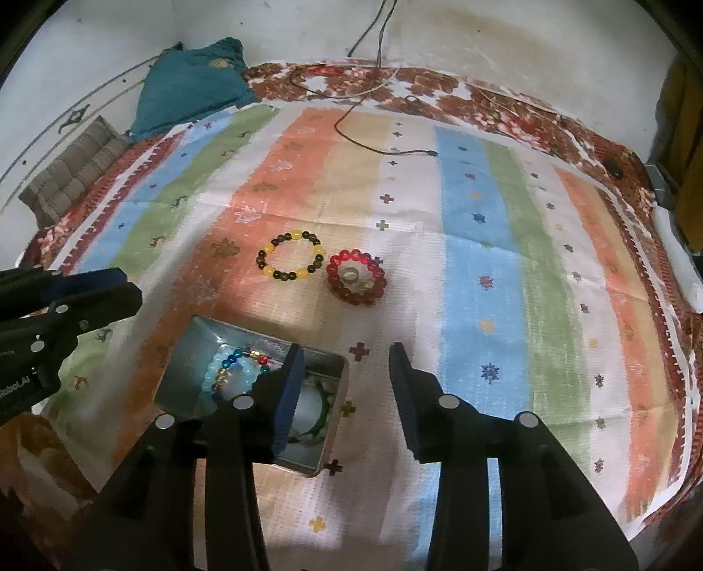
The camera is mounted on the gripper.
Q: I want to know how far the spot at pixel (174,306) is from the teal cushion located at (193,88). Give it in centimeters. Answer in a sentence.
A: Between the spot at pixel (174,306) and the teal cushion located at (193,88), the distance is 75.3 cm.
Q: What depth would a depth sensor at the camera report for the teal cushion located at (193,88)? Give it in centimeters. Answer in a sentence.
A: Seen from the camera, the teal cushion located at (193,88) lies at a depth of 55.5 cm.
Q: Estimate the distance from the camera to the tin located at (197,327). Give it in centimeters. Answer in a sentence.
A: The z-distance from the camera to the tin located at (197,327) is 21.0 cm.
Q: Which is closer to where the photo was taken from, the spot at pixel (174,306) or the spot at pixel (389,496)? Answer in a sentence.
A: The spot at pixel (174,306) and the spot at pixel (389,496) differ in depth, and the closer of them is the spot at pixel (389,496).
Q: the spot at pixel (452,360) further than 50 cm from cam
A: No.
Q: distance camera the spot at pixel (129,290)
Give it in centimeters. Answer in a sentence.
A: In camera coordinates, the spot at pixel (129,290) has a depth of 10.2 cm.
